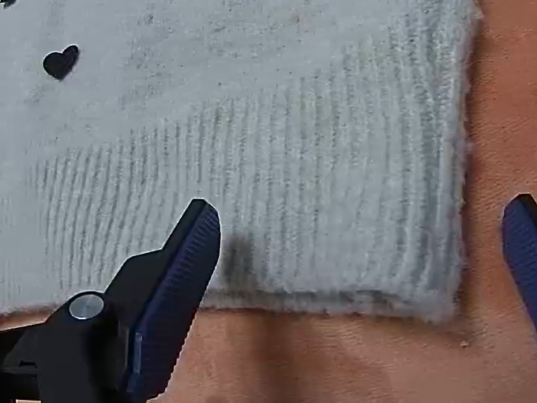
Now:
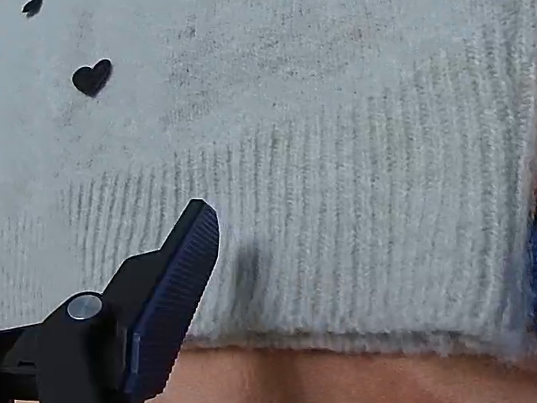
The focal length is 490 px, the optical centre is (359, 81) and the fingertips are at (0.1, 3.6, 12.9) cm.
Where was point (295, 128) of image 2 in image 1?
[237, 106]
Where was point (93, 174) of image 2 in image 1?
[58, 150]
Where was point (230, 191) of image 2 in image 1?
[178, 163]
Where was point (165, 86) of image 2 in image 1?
[124, 69]
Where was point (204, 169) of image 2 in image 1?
[155, 144]
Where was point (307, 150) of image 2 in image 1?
[246, 125]
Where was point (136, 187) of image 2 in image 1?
[95, 162]
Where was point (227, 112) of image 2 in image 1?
[178, 92]
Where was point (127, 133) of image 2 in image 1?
[90, 113]
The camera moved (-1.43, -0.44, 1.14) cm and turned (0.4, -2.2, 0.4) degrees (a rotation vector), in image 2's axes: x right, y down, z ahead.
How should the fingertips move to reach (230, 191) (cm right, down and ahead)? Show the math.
Same point in image 1: (178, 163)
Lens distortion: too large to triangulate
Depth by eye ≈ 13.7 cm
Right of the camera ≈ -3.8 cm
Down from the camera ≈ 3.2 cm
From the fingertips = (right, down, depth) - fingertips = (-3.8, 3.2, 13.7) - (0.1, 3.6, 12.9) = (-3.9, -0.4, 0.8) cm
Is that point where the fingertips would close? maybe
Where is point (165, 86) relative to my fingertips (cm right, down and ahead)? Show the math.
Same point in image 1: (124, 69)
Lens distortion: too large to triangulate
Depth by eye ≈ 16.7 cm
Right of the camera ≈ -7.0 cm
Down from the camera ≈ 0.2 cm
From the fingertips = (right, down, depth) - fingertips = (-7.0, 0.2, 16.7) - (0.1, 3.6, 12.9) = (-7.1, -3.4, 3.8) cm
Is that point where the fingertips would close? no
